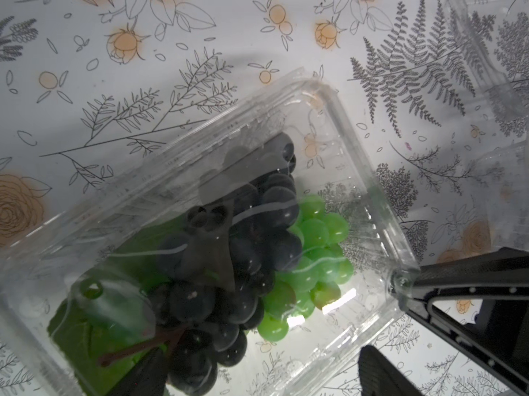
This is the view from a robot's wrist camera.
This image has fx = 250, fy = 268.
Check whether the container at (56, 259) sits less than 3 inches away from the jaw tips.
no
